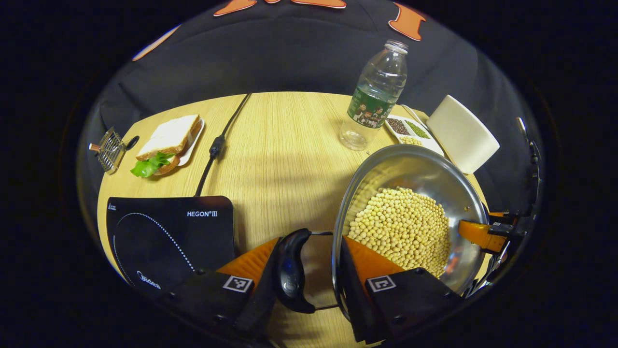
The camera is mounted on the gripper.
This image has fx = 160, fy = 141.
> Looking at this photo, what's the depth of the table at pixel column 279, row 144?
Estimated at 8.6 inches.
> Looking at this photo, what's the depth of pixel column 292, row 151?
Estimated at 8.4 inches.
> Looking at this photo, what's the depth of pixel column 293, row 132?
Estimated at 9.4 inches.
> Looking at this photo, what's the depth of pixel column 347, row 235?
Estimated at 6.1 inches.
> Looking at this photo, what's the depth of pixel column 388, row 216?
Estimated at 6.7 inches.
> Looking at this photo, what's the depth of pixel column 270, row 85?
Estimated at 13.5 inches.
